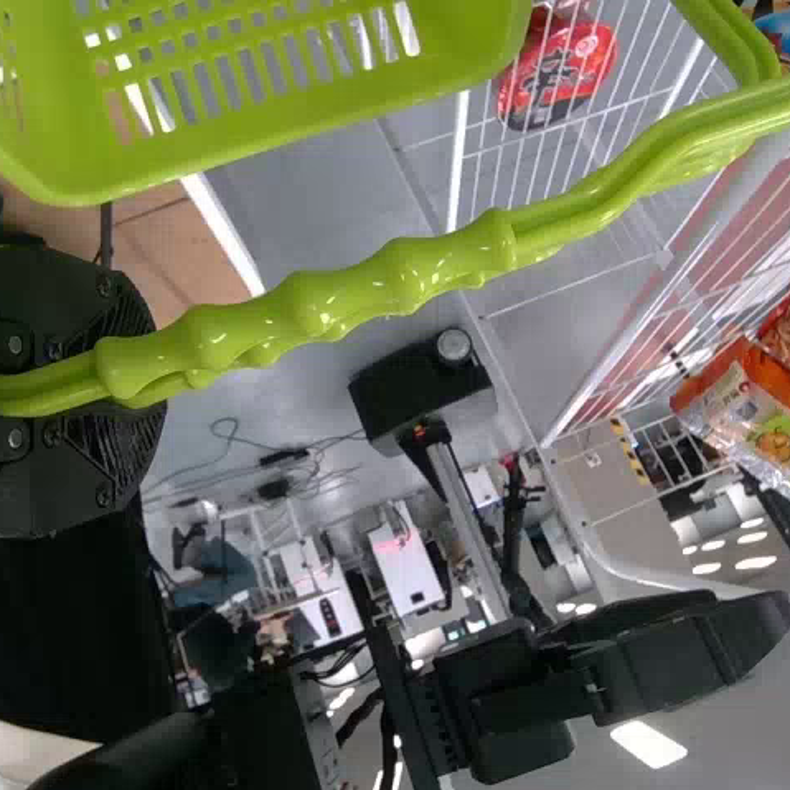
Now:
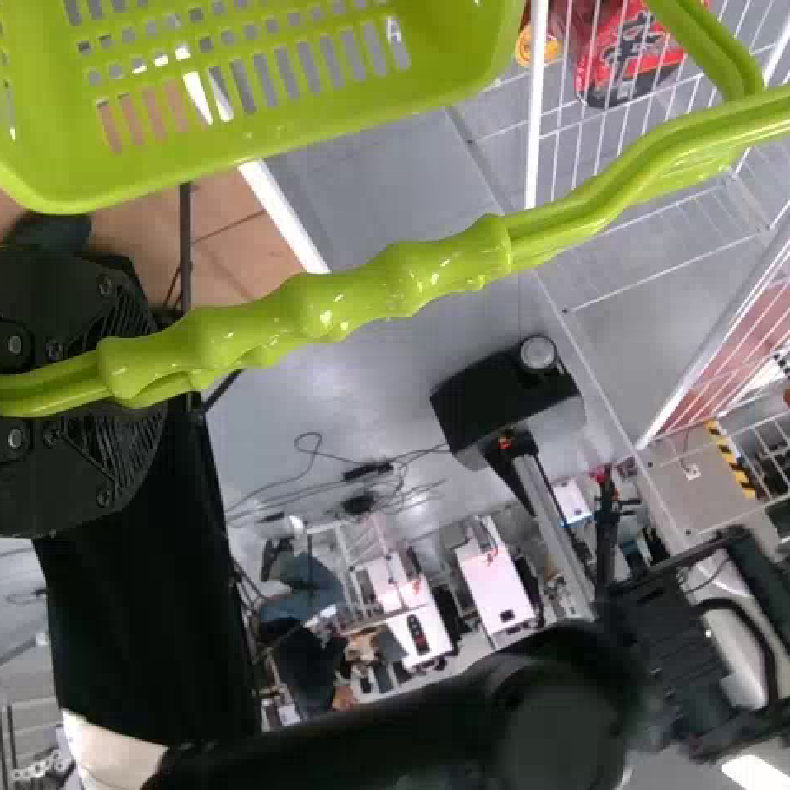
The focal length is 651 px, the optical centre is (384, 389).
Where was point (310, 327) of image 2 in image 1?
moved
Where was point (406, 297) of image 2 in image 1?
moved
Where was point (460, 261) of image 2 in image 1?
moved
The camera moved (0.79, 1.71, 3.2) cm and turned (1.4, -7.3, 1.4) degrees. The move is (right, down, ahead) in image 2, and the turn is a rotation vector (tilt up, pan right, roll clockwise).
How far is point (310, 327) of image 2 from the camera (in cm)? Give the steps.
Same point in image 1: it moved, so can't triangulate
Estimated depth ≈ 15.3 cm
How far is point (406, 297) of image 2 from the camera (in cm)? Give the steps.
Same point in image 1: it moved, so can't triangulate
Estimated depth ≈ 15.6 cm
